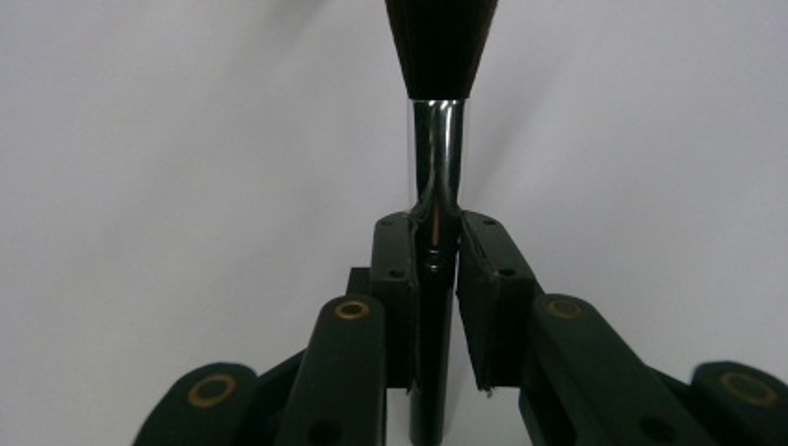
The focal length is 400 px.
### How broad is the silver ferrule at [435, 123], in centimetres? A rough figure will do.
1 cm

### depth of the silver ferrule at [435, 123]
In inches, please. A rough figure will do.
3 in

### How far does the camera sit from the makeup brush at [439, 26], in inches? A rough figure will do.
3 in

